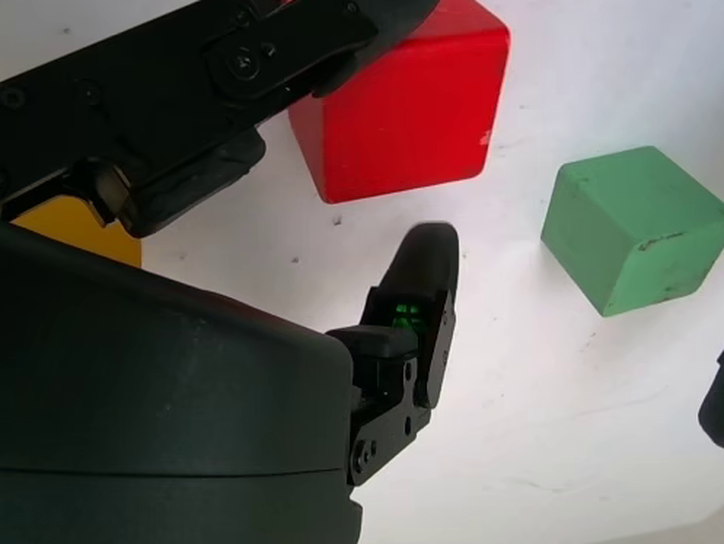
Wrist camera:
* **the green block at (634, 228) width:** 74 mm.
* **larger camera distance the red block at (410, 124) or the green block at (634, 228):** The green block.
